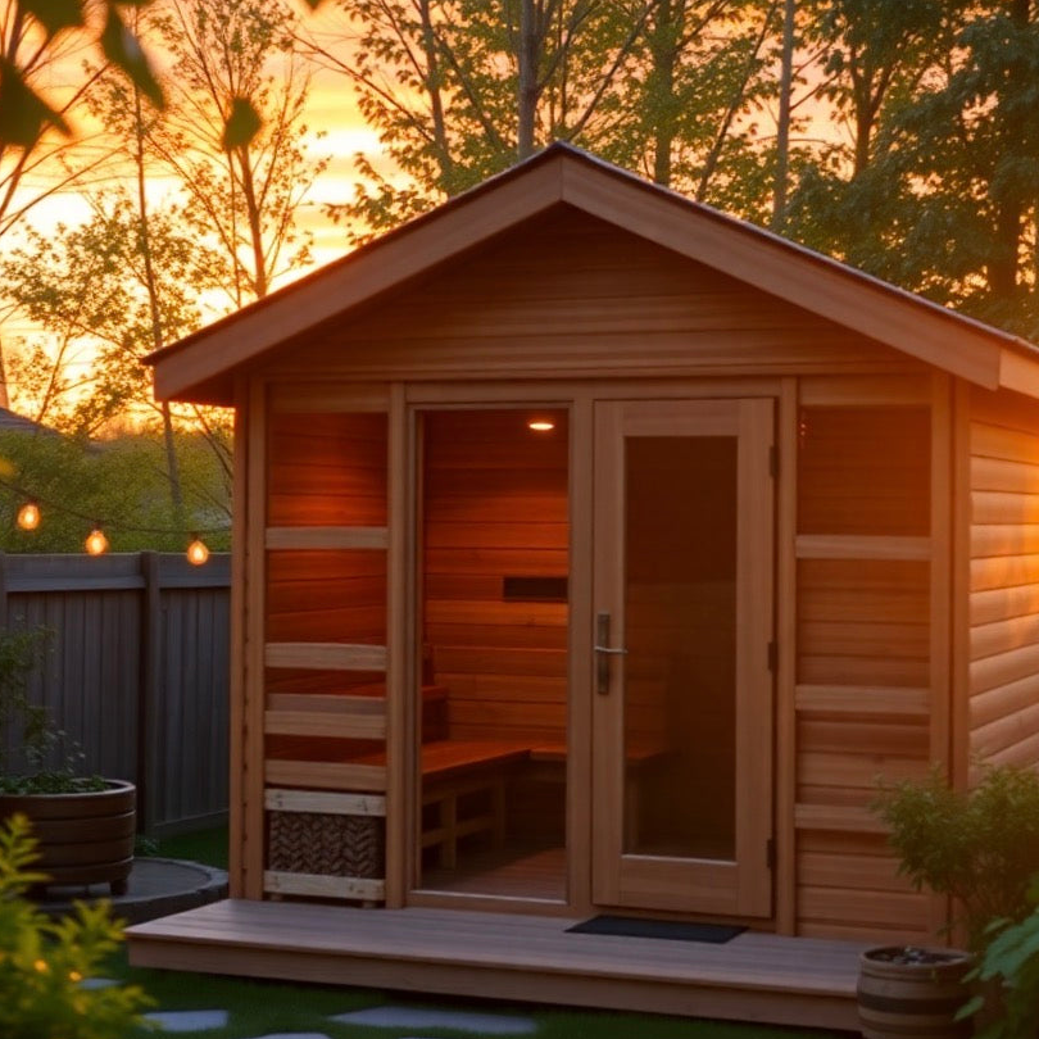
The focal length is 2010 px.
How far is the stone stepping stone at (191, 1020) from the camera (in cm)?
743.4
